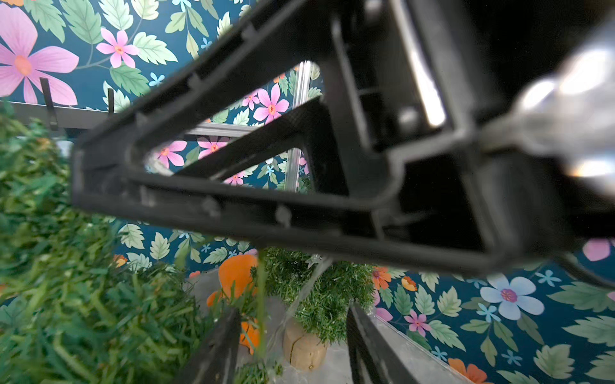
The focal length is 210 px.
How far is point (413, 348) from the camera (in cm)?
50.0
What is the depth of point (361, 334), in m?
0.077
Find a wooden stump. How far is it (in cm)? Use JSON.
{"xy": [304, 347], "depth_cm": 41.4}
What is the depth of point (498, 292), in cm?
44.4
